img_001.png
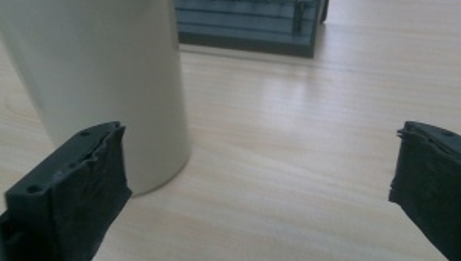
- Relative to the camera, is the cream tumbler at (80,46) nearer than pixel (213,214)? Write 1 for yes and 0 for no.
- 1
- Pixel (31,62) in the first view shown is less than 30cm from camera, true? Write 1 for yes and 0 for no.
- 1
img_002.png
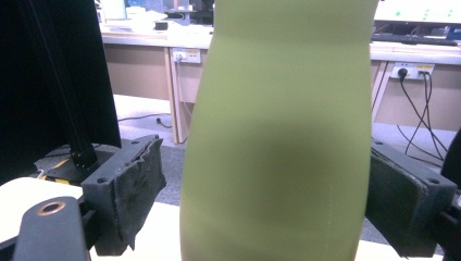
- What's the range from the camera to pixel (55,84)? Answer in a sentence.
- Its depth is about 115.0cm.
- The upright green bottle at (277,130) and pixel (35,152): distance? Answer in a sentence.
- They're about 156.4cm apart.
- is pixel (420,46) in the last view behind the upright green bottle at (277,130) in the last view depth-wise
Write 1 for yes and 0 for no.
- 1
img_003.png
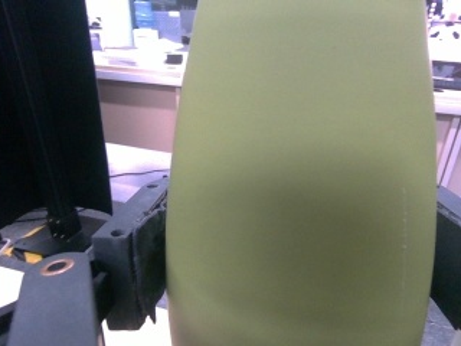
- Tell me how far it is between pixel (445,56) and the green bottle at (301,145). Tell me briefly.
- roughly 172.1cm
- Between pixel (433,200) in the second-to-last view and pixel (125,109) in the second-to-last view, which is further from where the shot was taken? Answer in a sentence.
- The more distant is pixel (125,109) in the second-to-last view.
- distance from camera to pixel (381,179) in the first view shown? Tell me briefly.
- About 19.6cm.
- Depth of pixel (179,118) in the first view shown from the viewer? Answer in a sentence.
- I'd estimate 18.7cm.
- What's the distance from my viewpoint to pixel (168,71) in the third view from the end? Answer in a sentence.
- I'd say 16.4cm.
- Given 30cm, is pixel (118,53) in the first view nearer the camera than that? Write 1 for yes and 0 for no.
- 1
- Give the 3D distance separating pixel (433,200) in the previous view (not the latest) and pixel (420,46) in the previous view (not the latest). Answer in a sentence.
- I'd say 150.3cm.
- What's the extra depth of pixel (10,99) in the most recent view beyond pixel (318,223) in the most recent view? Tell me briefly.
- 119.7cm more distance.
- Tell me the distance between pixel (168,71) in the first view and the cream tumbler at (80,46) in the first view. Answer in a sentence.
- I get 4.5cm.
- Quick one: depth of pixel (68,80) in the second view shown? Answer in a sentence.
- It's roughly 118.4cm from the lens.
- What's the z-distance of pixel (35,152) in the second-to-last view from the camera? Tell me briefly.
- Approximately 122.6cm.
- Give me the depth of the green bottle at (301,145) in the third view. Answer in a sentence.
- It's 5.6cm away.
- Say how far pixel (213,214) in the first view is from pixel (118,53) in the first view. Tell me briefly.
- Roughly 9.6cm.
